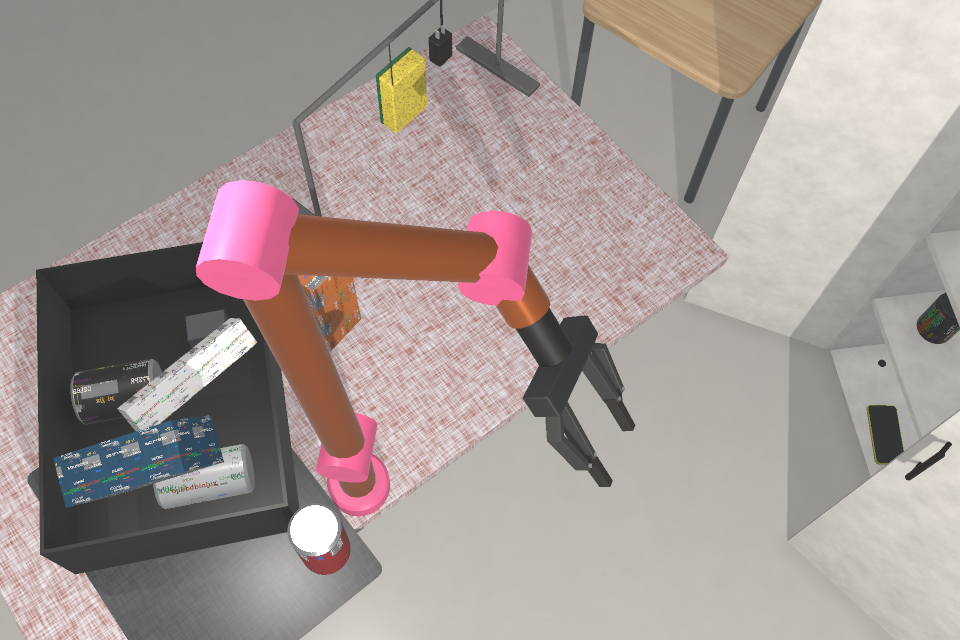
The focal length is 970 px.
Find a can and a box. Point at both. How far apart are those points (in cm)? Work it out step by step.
Can: pixel (210, 480), depth ≈ 127.6 cm
Box: pixel (138, 459), depth ≈ 116.7 cm
Gap in the image plane ≈ 7.1 cm
Depth gap = 127.6 − 116.7 = 10.9 cm
Straight-line distance = √(gap in the image plane² + depth gap²) = √(7.1² + 10.9²) = 13.0 cm
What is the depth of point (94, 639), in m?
1.248
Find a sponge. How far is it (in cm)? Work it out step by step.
Position in the image: (403, 90)
Edge pixels: (400, 54), (403, 127)
Apparent size = √((403 − 400)² + (127 − 54)²) = 73 px
Real size ≈ 11.6 cm
Distance from the camera = focal length × real size / apparent size = 970 × 11.6 / 73 = 154.1 cm
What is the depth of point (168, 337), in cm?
143.1
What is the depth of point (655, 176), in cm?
260.7
